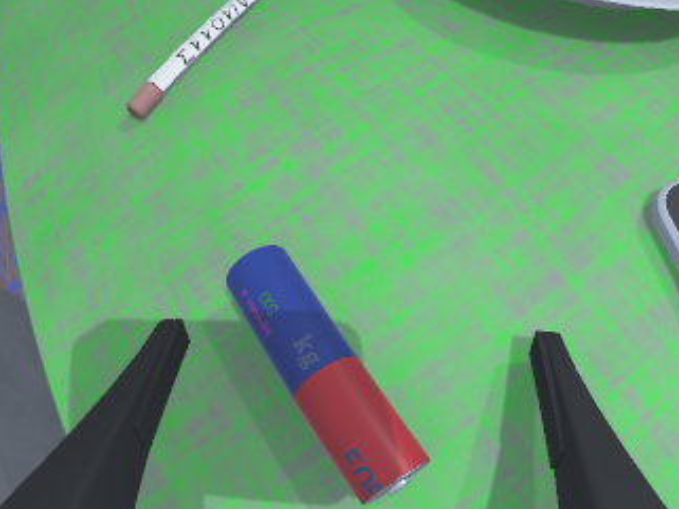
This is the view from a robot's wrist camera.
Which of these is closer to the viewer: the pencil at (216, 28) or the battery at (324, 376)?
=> the battery
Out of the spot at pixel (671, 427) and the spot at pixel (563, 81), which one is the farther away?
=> That would be the spot at pixel (563, 81).
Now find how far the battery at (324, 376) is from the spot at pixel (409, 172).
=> approx 7.0cm
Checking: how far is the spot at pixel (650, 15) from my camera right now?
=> Maybe 16.8cm.
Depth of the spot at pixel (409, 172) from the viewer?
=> Its depth is about 15.1cm.
